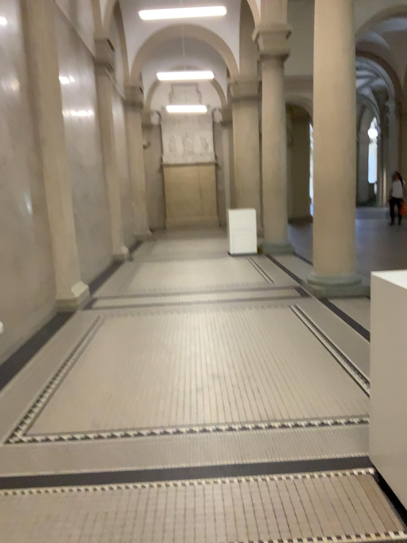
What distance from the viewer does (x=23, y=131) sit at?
4.87 m

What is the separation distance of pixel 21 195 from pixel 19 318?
4.16ft

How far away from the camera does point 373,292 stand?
211cm

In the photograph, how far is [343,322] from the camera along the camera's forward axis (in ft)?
15.2

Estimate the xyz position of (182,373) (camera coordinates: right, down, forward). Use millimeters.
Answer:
(-174, 815, 3600)

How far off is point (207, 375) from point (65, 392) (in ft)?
3.49

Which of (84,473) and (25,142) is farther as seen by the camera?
(25,142)

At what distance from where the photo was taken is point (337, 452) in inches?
96.3

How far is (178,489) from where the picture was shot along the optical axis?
2.20 meters

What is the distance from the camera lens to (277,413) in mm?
2885

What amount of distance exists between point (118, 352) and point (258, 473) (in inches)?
84.2

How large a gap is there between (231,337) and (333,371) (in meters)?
1.18

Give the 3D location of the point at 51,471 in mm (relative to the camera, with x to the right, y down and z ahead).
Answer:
(-814, 1066, 2422)

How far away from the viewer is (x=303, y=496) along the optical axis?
2109mm

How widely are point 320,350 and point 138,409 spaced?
1.72 metres

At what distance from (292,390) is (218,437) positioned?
77cm

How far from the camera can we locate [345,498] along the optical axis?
2078 millimetres

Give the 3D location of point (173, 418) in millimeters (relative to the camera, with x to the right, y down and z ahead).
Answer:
(-194, 939, 2898)

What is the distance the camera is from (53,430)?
2.83 m
